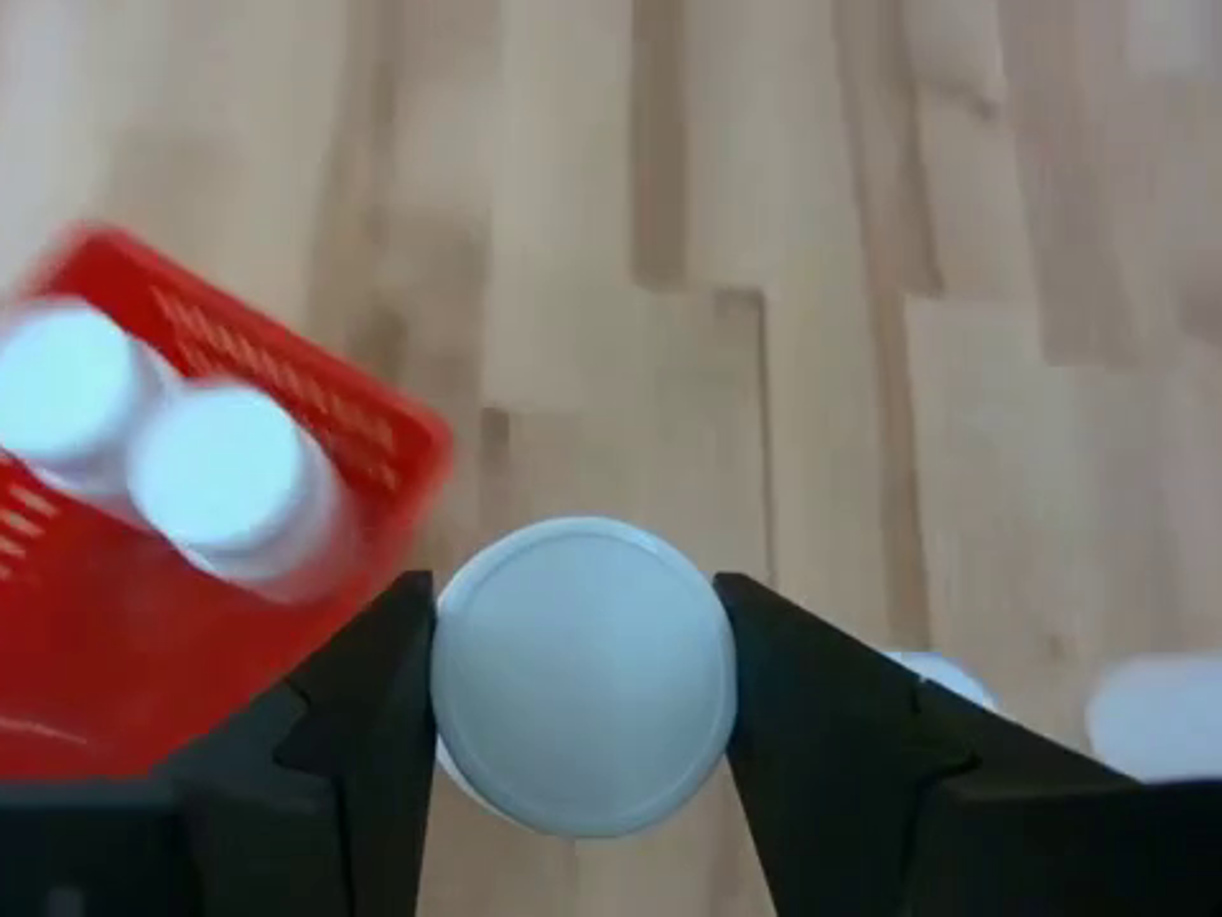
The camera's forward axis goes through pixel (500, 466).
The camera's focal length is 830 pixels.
Prompt: What is the position of the bottle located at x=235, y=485 in metres, measured from the camera along the axes x right, y down, z forward?
Response: (-0.055, 0.004, 0.171)

